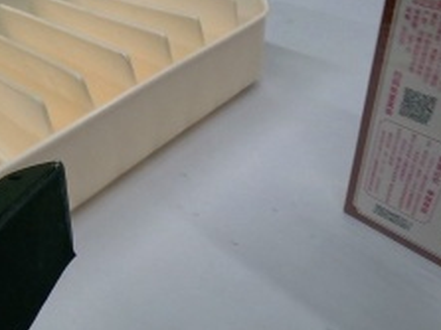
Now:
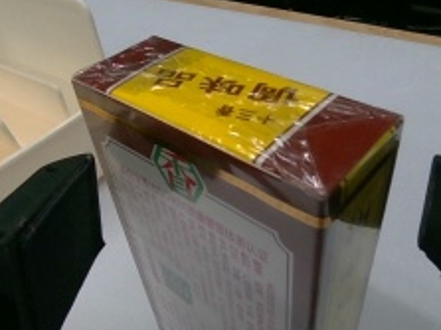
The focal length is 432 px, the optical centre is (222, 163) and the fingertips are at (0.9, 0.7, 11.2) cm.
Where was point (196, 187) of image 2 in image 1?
out of view
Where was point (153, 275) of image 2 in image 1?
[385, 108]
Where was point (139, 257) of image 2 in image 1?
[376, 93]
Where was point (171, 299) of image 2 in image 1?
[396, 128]
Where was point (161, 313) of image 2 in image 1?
[368, 152]
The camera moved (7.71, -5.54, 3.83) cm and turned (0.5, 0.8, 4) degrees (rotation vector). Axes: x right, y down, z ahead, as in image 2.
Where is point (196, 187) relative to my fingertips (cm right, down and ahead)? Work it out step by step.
In image 1: out of view, so can't triangulate
Depth by eye ≈ 7.8 cm
Right of the camera = (x - centre x) * depth / focal length = (196 - 222) * 7.8 / 432 = -0.5 cm
Down from the camera = (y - centre y) * depth / focal length = (187 - 163) * 7.8 / 432 = 0.4 cm
Offset = (right, down, depth) - fingertips = (-0.5, 0.4, 7.8) - (0.9, 0.7, 11.2) = (-1.4, -0.3, -3.4) cm
Between the fingers? maybe
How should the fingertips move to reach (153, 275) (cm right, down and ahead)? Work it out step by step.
In image 1: (385, 108)
Lens distortion: small
With the camera's turn undone = (385, 108) rotated by (-0.5, -0.8, -4) degrees = (374, 101)
Parallax in x = 374 - 153 = 221 px
Pixels from centre = 374 - 222 = 152 px
Depth = (focal length * move right - pixels from centre * move ahead) / parallax = (432 * 7.71 - 152 * 3.83) / 221 = (3330.72 - 582.16) / 221 = 2748.56 / 221 = 12.4 cm
Right of the camera = (x - centre x) * depth / focal length = (153 - 222) * 12.4 / 432 = -2.0 cm
Down from the camera = (y - centre y) * depth / focal length = (275 - 163) * 12.4 / 432 = 3.2 cm
Offset = (right, down, depth) - fingertips = (-2.0, 3.2, 12.4) - (0.9, 0.7, 11.2) = (-2.9, 2.5, 1.2) cm
Between the fingers? no
